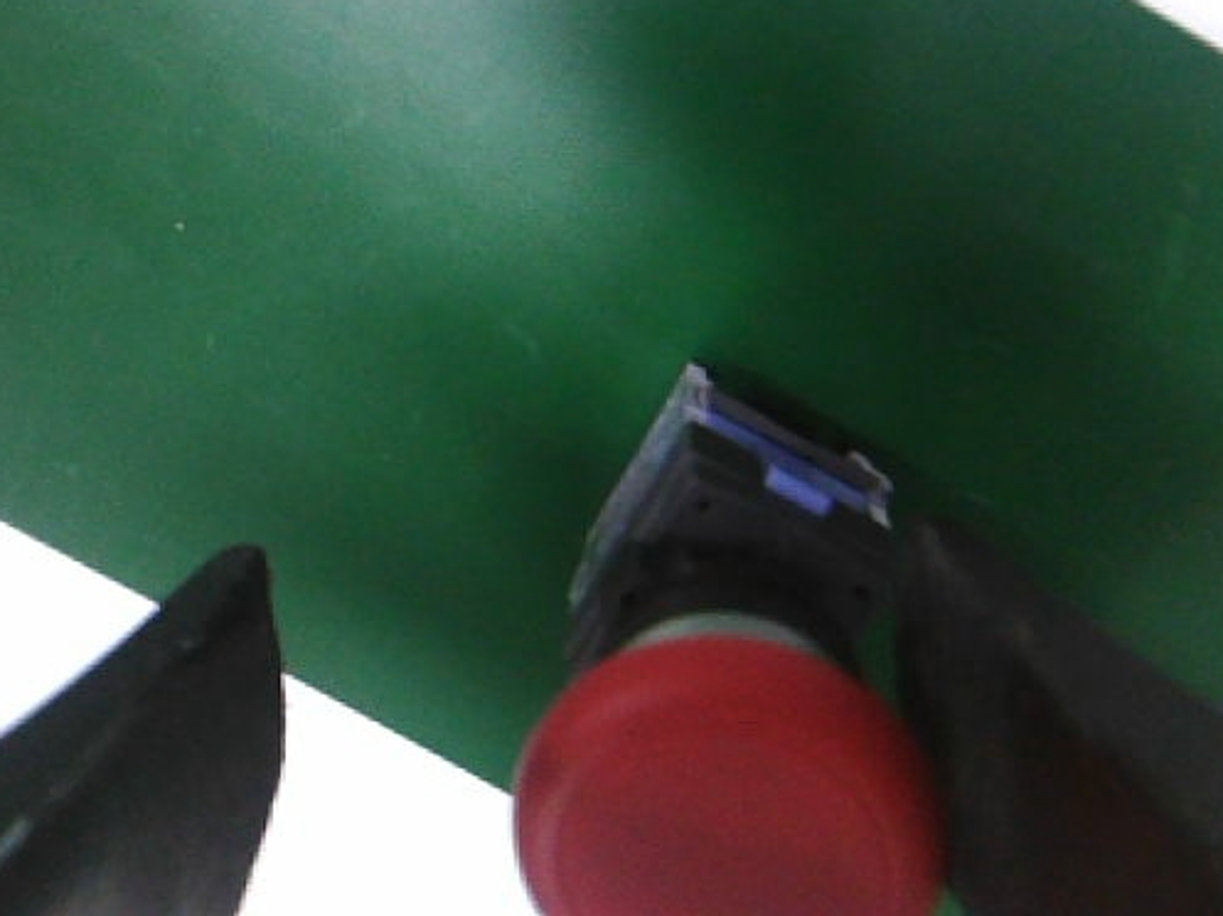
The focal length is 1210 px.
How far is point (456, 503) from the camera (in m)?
0.18
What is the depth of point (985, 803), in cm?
9.5
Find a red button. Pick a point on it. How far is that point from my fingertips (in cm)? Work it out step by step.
Where the fingertips would meet: at (604, 629), depth ≈ 11.7 cm
Red button: at (714, 774), depth ≈ 10.1 cm
Forward = object depth - fingertip depth = 10.1 - 11.7 = -1.6 cm
Right of the fingertips ≈ 0.9 cm
Down from the fingertips ≈ 0.8 cm
Total distance = √(forward² + right² + down²) = √((-1.6)² + 0.9² + 0.8²) = 2.0 cm
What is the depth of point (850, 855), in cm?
10.0
